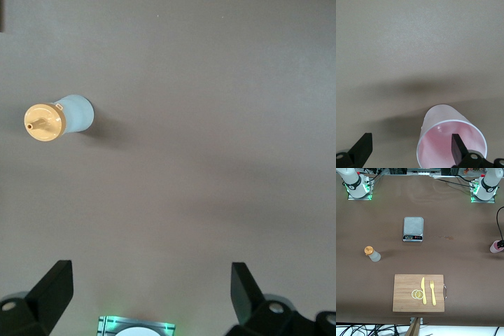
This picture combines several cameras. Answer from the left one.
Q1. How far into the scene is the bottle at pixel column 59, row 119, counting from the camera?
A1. 38.4 cm

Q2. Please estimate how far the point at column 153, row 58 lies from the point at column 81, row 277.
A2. 51.8 cm

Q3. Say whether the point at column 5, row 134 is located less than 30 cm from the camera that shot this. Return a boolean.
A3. false

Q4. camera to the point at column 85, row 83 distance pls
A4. 52.2 cm

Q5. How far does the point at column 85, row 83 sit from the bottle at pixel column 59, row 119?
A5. 16.6 cm

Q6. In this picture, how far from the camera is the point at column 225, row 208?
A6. 60.1 cm

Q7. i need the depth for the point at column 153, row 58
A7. 51.2 cm

